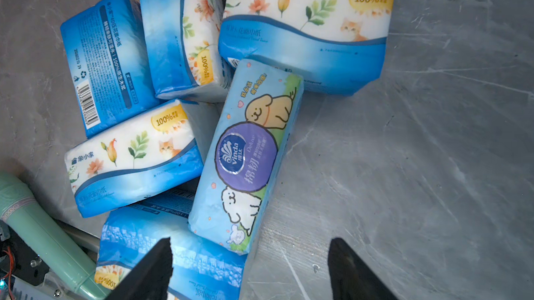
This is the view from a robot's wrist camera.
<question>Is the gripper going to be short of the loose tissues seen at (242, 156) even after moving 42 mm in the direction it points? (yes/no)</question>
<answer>Yes</answer>
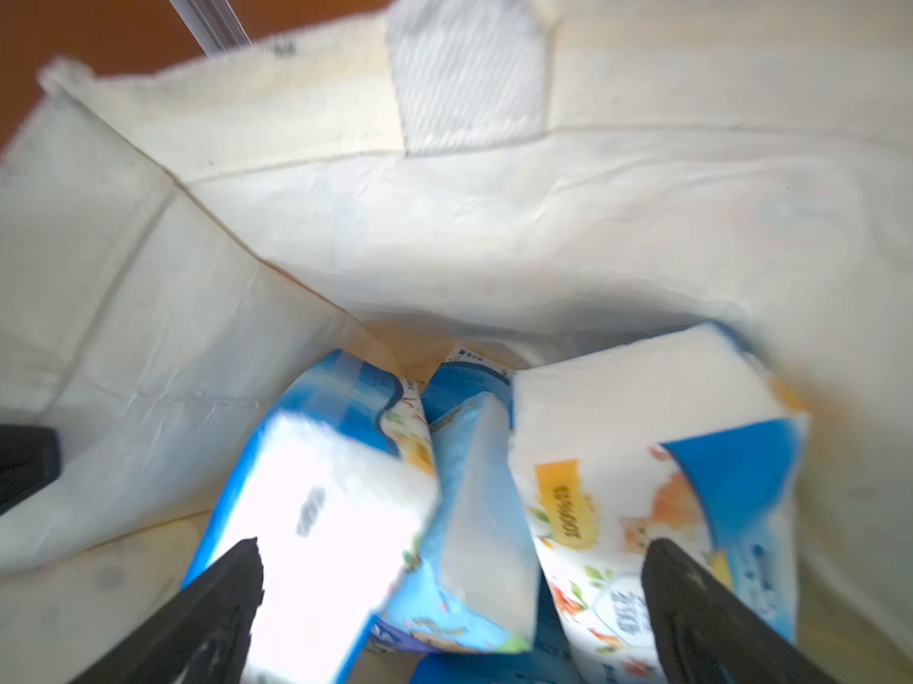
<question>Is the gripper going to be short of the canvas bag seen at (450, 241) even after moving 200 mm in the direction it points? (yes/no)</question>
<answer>No</answer>
